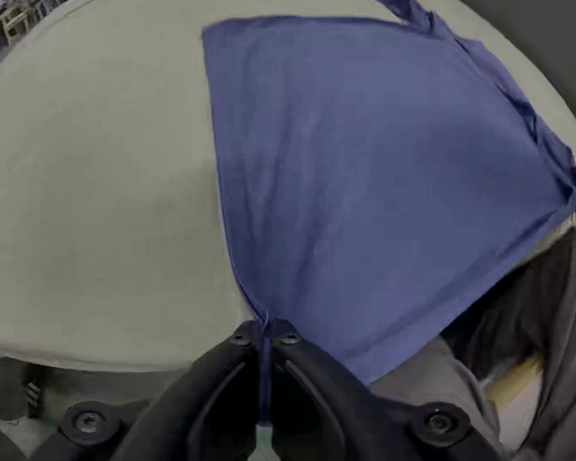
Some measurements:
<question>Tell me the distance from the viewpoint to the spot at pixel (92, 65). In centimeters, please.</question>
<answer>The camera is 24.6 cm from the spot at pixel (92, 65).</answer>
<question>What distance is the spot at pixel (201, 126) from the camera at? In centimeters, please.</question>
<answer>24.1 cm or so.</answer>
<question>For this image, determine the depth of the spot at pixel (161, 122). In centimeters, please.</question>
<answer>It's about 23.2 cm away.</answer>
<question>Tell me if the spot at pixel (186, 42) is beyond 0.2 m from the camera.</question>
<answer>Yes.</answer>
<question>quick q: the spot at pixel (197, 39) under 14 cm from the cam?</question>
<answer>No.</answer>
